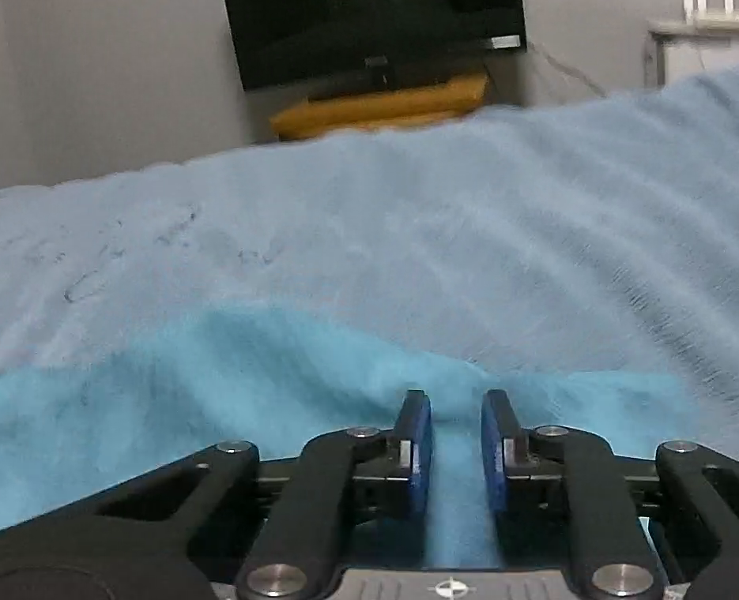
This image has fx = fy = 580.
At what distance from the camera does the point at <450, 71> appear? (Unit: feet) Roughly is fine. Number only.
5
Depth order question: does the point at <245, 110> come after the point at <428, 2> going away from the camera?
yep
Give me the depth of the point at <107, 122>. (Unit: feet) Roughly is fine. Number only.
6
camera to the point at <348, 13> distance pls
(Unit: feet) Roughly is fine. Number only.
4
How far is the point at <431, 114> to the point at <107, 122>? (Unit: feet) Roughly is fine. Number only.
4
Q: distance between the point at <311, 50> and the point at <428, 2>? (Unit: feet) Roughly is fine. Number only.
1
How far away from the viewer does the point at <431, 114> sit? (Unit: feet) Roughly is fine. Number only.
5
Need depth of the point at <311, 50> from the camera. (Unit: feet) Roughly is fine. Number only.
5
